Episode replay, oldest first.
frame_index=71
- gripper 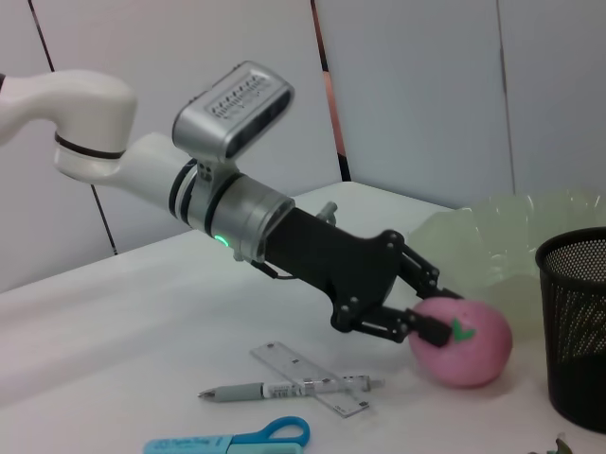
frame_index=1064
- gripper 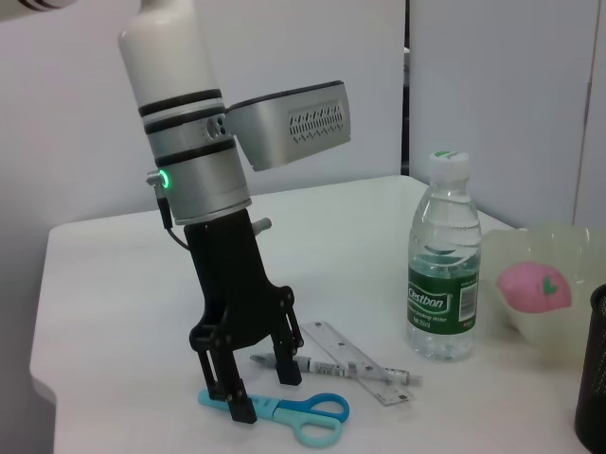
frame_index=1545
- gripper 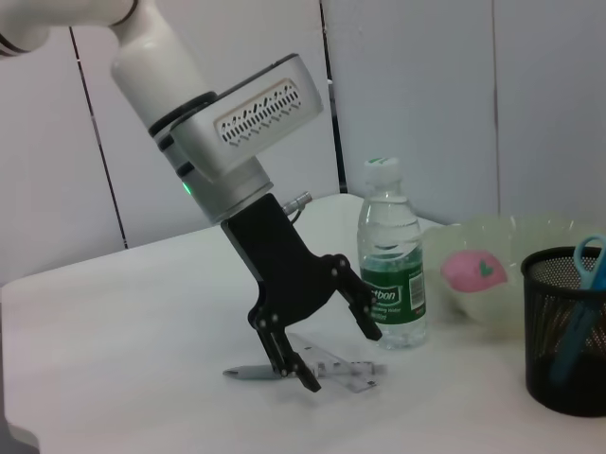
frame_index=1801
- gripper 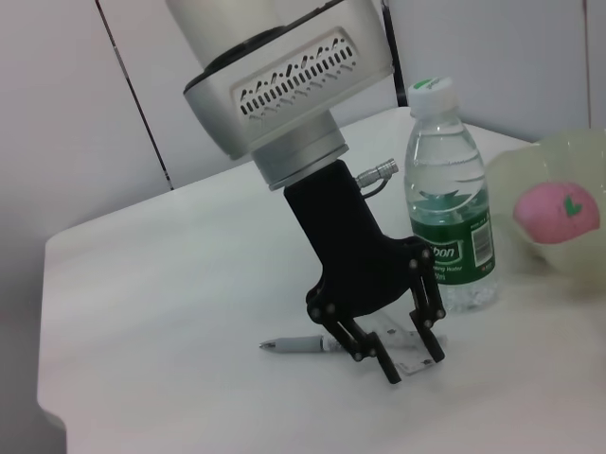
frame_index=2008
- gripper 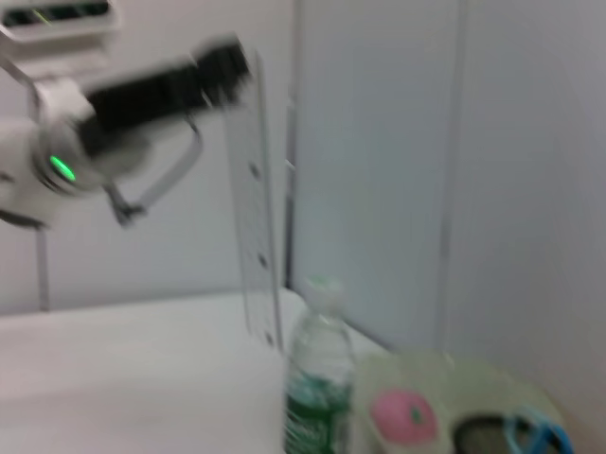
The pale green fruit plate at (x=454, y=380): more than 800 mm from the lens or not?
no
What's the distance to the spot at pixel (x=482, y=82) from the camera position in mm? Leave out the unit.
643
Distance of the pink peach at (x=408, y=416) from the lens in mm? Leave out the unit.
539
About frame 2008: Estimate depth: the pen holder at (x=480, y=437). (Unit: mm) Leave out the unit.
438
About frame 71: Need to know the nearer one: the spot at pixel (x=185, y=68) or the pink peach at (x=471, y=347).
pink peach at (x=471, y=347)
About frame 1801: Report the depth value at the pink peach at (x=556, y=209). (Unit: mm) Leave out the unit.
460
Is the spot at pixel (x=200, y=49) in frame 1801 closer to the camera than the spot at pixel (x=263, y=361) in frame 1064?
yes
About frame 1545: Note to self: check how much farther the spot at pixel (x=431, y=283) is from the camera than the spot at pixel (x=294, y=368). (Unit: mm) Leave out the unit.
129
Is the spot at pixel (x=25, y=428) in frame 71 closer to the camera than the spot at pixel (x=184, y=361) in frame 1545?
yes
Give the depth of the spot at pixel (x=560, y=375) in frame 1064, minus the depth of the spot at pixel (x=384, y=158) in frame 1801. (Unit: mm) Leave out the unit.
-311
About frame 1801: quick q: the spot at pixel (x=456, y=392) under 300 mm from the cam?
no
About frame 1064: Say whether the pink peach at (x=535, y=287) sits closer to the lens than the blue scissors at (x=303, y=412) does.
no
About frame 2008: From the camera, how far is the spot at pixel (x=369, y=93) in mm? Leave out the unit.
829
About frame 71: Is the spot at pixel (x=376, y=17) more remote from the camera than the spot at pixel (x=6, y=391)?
yes
